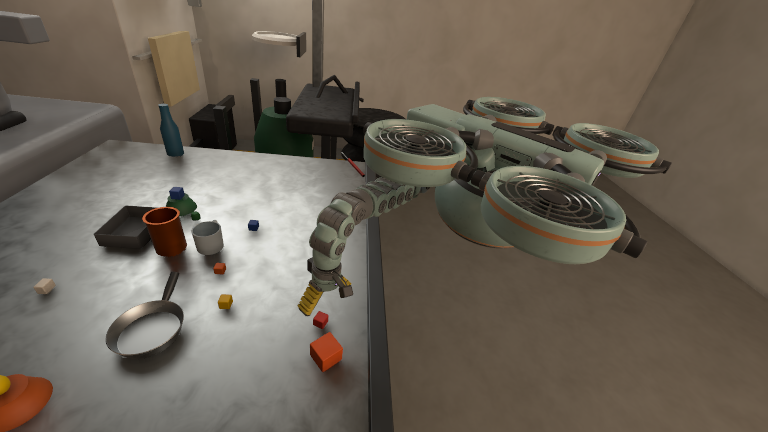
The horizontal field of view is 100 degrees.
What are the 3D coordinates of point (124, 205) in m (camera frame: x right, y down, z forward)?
(-0.987, -0.040, 1.234)

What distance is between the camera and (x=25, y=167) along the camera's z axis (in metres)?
1.412

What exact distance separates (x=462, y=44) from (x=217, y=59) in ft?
8.519

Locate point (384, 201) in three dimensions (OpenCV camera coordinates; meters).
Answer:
(0.001, -0.036, 0.808)

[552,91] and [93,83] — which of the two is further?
[552,91]

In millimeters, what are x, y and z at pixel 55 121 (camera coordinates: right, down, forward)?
(-1685, -485, 1665)

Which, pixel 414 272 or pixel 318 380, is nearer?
pixel 318 380

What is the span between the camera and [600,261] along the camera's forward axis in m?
2.757

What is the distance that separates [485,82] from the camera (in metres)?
3.694

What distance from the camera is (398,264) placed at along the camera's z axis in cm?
242.0

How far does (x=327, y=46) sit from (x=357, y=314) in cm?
324.9

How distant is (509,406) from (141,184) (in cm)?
200.6

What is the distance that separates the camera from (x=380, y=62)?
3518 millimetres

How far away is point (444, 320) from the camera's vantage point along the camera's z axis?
2.044 m

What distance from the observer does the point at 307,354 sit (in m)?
0.828

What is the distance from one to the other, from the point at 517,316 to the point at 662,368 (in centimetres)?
85.0

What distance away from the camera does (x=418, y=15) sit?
3.289 meters

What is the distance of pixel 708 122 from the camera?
3.137 m

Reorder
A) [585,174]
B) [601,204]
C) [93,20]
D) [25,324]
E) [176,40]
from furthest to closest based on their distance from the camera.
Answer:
[176,40] → [93,20] → [25,324] → [585,174] → [601,204]

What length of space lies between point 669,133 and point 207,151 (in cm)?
444.2

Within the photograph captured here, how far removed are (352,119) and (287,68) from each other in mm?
1984

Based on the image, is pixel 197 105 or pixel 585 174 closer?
pixel 585 174

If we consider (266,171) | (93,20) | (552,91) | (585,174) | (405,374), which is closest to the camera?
(585,174)
